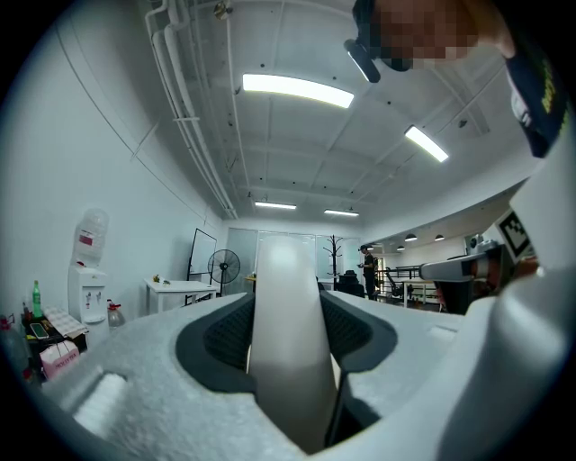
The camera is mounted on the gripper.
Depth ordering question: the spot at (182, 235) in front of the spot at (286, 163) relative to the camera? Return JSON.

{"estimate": true}

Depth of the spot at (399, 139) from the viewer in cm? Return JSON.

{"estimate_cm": 223}

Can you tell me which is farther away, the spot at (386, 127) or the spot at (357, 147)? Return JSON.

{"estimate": "spot at (357, 147)"}

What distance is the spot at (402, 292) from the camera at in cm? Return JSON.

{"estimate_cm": 288}

